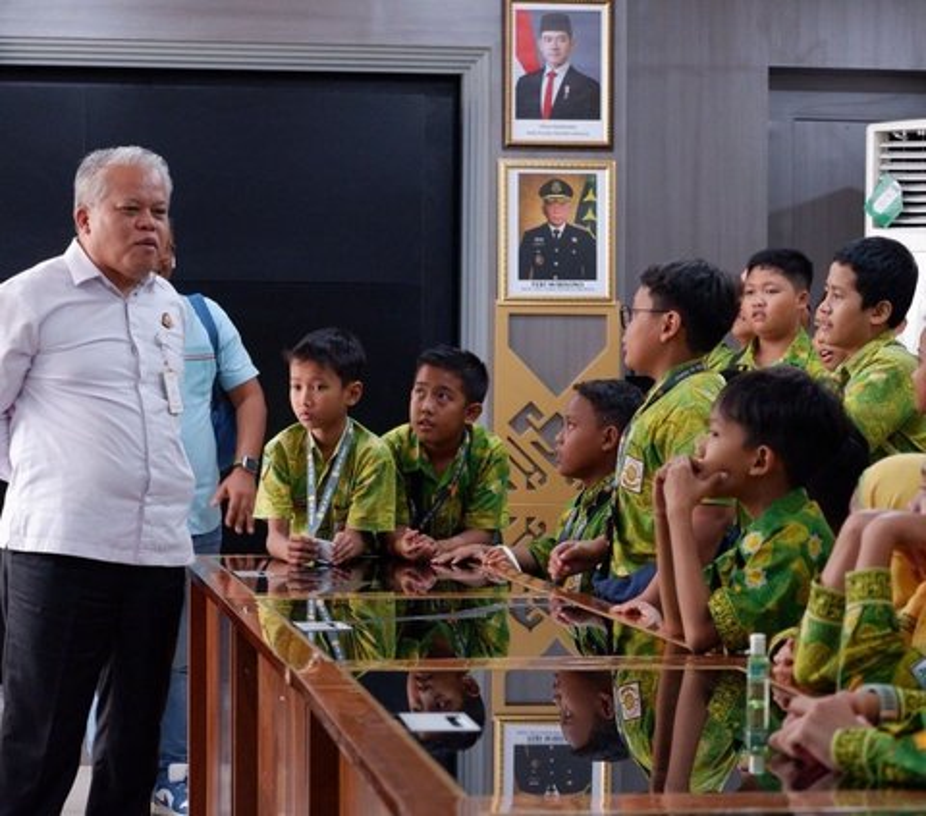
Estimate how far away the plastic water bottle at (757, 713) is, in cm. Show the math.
Edge pixels: (758, 632), (757, 776)
Actual size ~ 15.6 cm
Size in the image = sqrt((758 - 757)**2 + (776 - 632)**2) = 144 px
Focal length ~ 2670 px
Distance = focal length * actual size / size in the image = 2670 * 15.6 / 144 = 289.2 cm
